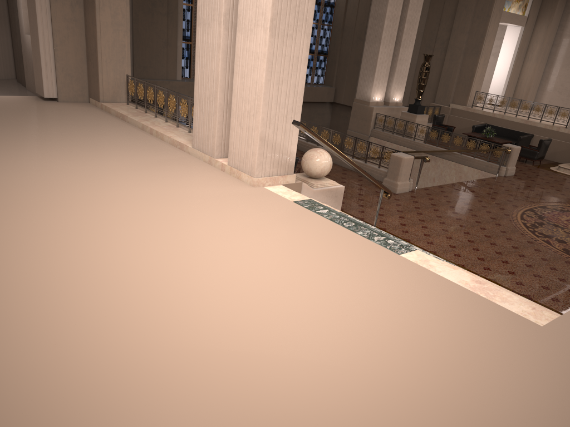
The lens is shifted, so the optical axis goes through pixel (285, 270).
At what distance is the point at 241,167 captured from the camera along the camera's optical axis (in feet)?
22.8

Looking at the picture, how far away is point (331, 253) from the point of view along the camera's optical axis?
506 centimetres

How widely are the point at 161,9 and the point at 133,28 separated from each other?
1294 millimetres

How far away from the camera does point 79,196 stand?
568 cm

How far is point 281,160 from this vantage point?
6.93m

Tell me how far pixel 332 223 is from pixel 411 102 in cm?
1742

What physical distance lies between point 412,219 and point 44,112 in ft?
24.6

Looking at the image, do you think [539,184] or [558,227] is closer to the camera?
[558,227]

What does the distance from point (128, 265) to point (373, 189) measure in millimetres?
7709

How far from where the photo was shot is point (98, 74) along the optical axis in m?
10.3

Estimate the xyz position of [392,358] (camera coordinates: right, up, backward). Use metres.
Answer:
(0.77, -0.64, -3.50)

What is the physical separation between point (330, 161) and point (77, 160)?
12.4 ft

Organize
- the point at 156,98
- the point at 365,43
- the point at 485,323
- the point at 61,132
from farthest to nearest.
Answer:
the point at 365,43
the point at 156,98
the point at 61,132
the point at 485,323

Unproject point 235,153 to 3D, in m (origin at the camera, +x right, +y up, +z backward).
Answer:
(-0.70, 1.66, -7.00)

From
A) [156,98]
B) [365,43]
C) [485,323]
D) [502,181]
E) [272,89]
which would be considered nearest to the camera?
[485,323]

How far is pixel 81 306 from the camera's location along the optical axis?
3.63 metres

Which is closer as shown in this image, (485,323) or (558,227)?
(485,323)

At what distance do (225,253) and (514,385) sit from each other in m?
2.73

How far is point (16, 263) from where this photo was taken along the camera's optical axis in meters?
4.10

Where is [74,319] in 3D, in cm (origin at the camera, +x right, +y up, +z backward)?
(-149, -35, -347)

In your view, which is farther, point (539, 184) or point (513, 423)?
point (539, 184)

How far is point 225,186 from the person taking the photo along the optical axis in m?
6.68

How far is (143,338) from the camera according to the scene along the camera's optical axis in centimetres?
336
